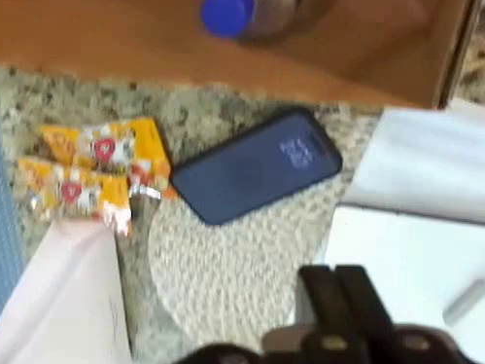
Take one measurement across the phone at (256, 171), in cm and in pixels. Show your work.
Physical span ≈ 7.5 cm
Edges: (236, 132), (274, 203)
Span in the image = √((274 - 236)² + (203 - 132)²) = 81 px
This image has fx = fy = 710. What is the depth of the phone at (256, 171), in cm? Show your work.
Depth = focal length · physical span / span in the image = 710 · 7.5 / 81 = 65.7 cm
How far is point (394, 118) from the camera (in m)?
0.571
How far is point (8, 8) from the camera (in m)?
0.506
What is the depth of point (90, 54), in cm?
45.7
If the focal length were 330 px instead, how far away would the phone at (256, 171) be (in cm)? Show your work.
Depth = focal length · physical span / span in the image = 330 · 7.5 / 81 = 30.6 cm
